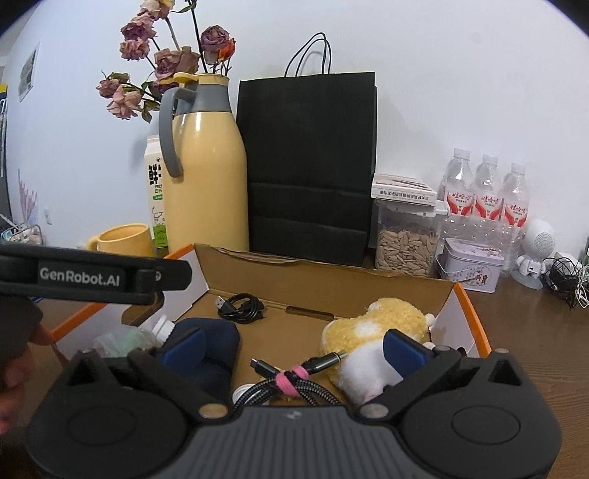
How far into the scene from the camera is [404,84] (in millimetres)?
409

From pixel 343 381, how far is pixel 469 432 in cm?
14.9

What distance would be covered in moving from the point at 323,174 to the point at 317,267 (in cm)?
19.9

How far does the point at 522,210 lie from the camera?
371 millimetres

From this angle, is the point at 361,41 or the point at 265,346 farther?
the point at 361,41

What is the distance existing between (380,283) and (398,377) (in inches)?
5.76

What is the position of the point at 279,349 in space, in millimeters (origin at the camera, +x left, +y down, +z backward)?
(16, 85, -271)

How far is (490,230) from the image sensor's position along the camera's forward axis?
0.414m

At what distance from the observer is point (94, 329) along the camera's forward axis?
0.192 metres

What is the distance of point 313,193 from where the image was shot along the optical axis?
1.460 ft

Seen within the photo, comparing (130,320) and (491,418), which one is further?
(130,320)

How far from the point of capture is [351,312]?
1.017 feet

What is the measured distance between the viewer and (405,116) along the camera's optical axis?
1.435 ft

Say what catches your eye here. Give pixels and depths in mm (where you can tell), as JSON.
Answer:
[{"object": "fuzzy yellow plush", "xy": [376, 324], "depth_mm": 207}, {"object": "clear jar", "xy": [405, 240]}, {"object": "box", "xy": [471, 314], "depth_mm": 200}, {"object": "braided cable", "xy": [291, 383]}]

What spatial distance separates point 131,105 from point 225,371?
0.496 metres

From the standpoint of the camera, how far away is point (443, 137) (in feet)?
1.402

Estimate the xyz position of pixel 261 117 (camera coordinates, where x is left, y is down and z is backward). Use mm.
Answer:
(59, -263, -431)
